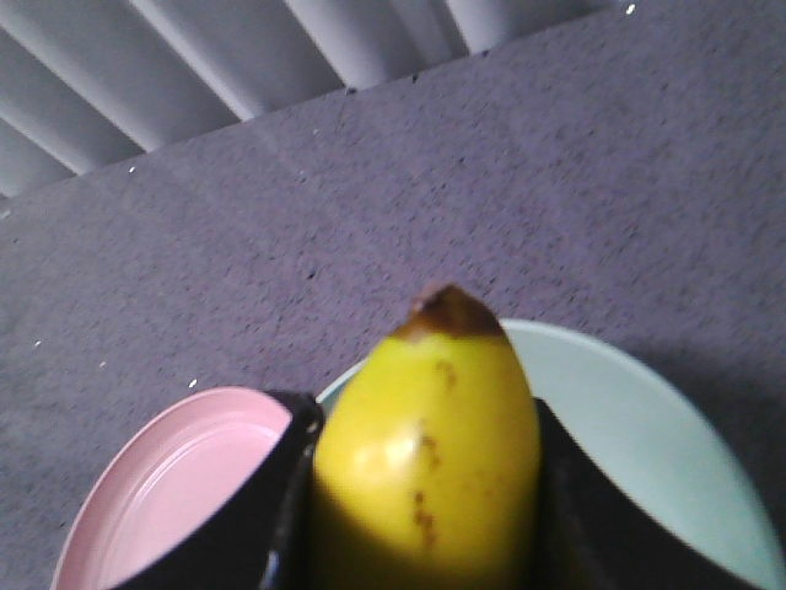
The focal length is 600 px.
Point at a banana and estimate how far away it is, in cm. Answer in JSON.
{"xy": [426, 460], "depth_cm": 7.7}
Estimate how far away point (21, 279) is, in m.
0.71
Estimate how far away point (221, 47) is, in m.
0.57
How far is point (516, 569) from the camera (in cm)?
6.4
